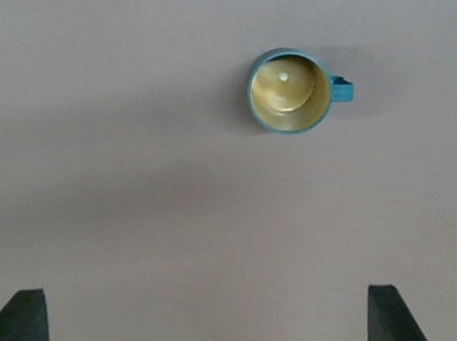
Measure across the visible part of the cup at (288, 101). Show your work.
Physical span ≈ 8.9 cm
Opposite edges: (269, 129), (317, 61)
Span in the image = sqrt((317 - 269)^2 + (129 - 61)^2) = 83 px
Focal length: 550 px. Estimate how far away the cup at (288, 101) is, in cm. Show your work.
Depth = focal length * physical span / span in the image = 550 * 8.9 / 83 = 59.0 cm
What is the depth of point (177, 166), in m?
0.637
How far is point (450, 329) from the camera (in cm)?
66.9
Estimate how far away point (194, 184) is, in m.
0.641
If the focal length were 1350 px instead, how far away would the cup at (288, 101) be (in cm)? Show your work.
Depth = focal length * physical span / span in the image = 1350 * 8.9 / 83 = 144.8 cm
